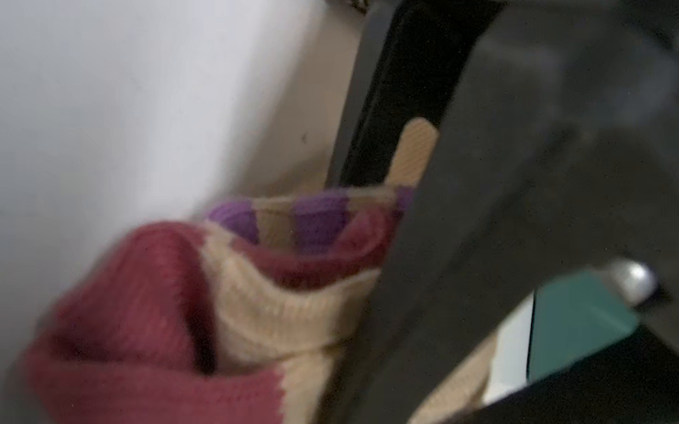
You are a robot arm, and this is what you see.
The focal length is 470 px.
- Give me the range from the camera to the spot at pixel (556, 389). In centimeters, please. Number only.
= 7.7
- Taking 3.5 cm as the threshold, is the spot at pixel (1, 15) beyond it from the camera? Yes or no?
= Yes.
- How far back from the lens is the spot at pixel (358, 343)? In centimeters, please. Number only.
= 6.8
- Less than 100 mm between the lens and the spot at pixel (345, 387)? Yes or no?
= Yes.
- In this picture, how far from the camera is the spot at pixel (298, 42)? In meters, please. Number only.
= 0.120
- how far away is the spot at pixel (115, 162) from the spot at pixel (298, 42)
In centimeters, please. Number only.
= 5.9
